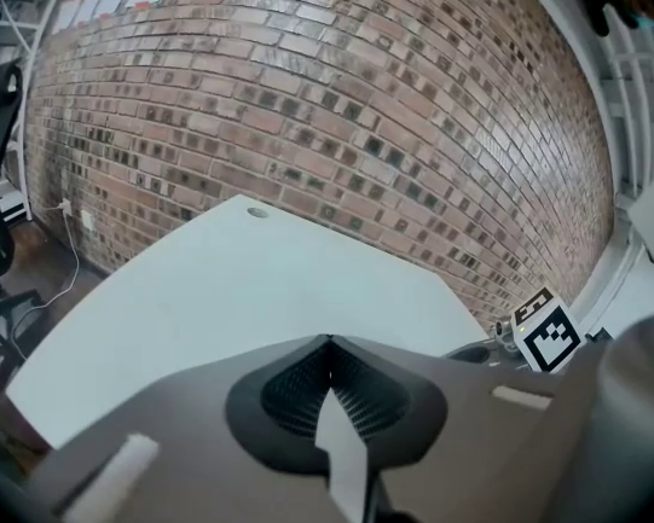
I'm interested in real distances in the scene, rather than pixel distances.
The spot at column 296, row 221 and the spot at column 299, row 336: distance? Roughly is fine.
Answer: Just about 36cm.
Which one is closer up, the spot at column 299, row 336 or the spot at column 461, row 233?
Answer: The spot at column 299, row 336 is the nearer one.
Tell me the distance between the camera and the spot at column 296, row 221. Roughly is fine.
Answer: That's 51cm.
In this image, is the spot at column 312, row 82 over 20cm away from the camera?
Answer: yes
What is the depth value of the spot at column 362, row 150? Roughly is fine.
Answer: It's about 46cm away.
What's the distance from my viewpoint to the spot at column 175, row 129? Roughly is fine.
Answer: Looks like 38cm.
How far is the spot at column 362, row 150 from the spot at column 312, row 259? Roughly is fine.
Answer: Just about 35cm.
